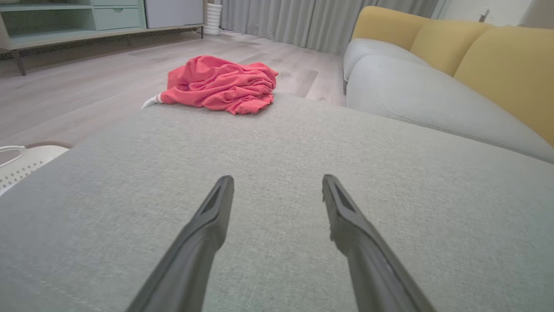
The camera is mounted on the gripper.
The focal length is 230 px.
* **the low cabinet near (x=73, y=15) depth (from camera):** 150 centimeters
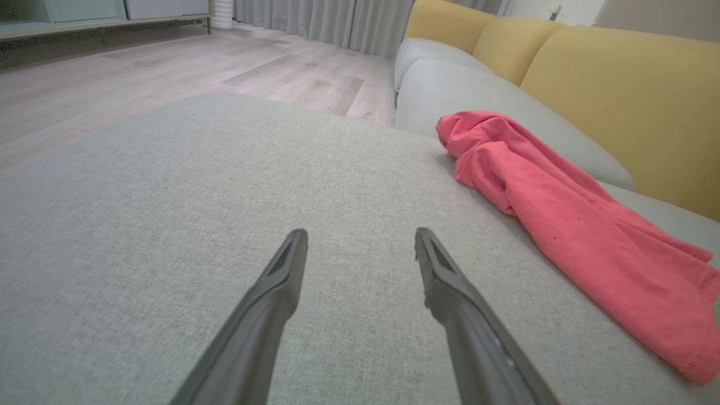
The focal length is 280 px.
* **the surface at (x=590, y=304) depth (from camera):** 22 centimeters
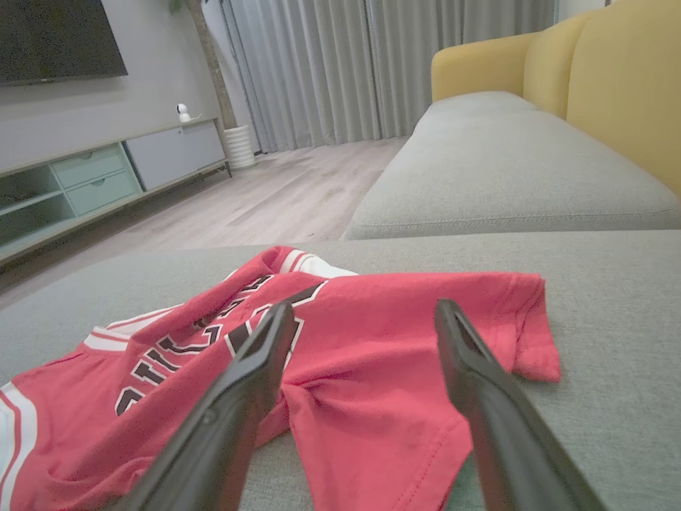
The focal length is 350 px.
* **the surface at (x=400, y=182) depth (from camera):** 72 centimeters
